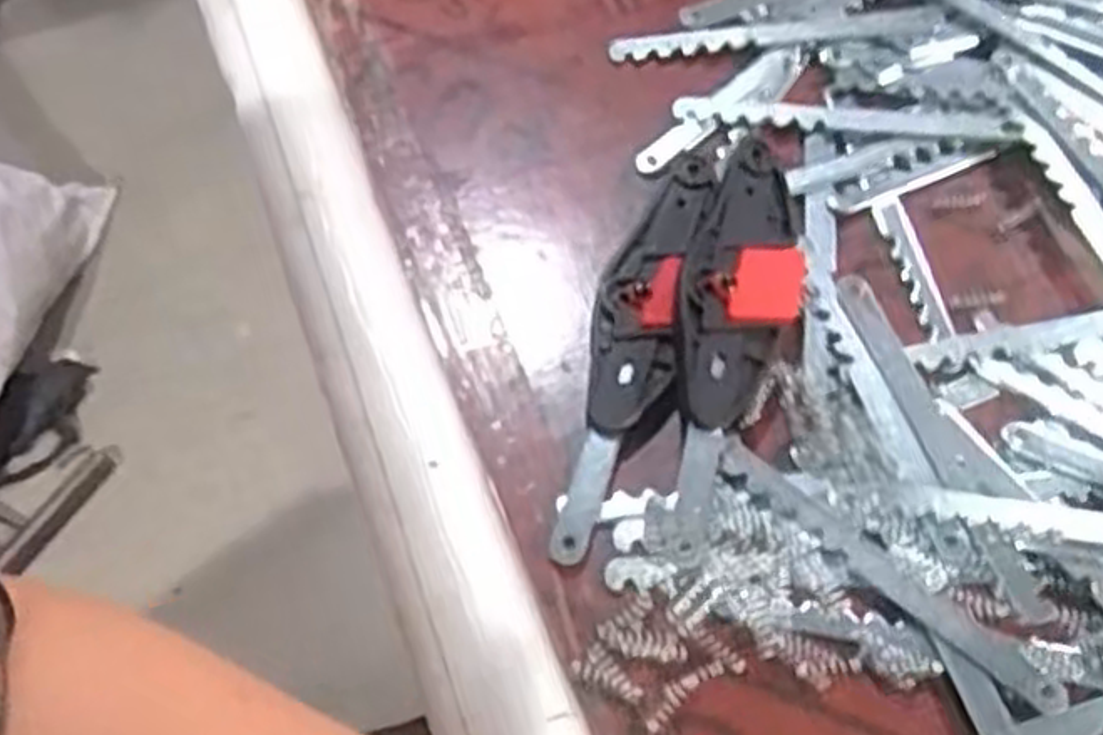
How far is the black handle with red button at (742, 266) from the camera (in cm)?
43.4
